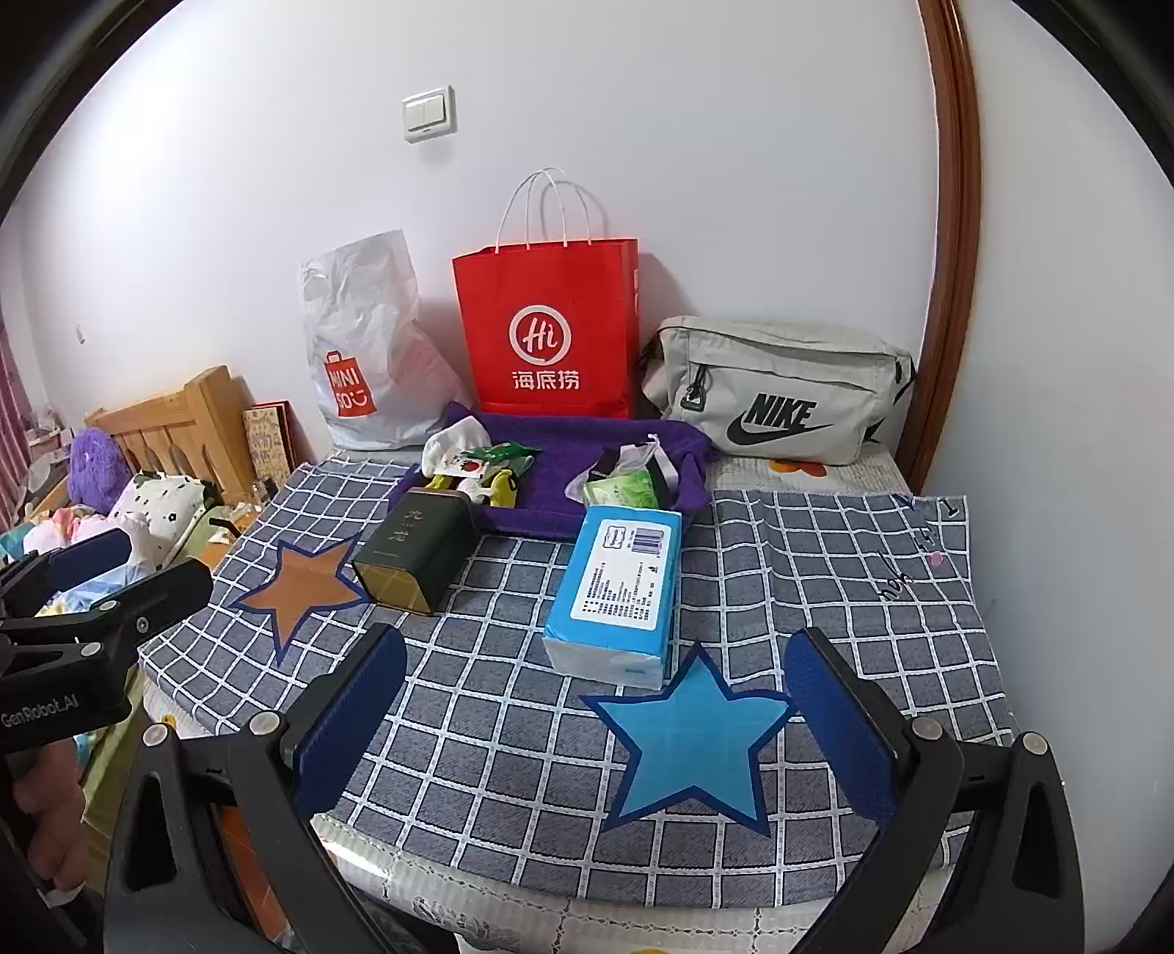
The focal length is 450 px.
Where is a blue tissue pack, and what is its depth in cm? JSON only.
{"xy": [609, 624], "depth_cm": 32.3}
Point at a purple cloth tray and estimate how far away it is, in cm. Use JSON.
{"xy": [572, 445], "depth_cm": 62.5}
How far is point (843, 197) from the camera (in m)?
0.477
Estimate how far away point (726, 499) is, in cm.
51.9
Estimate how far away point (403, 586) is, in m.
0.382
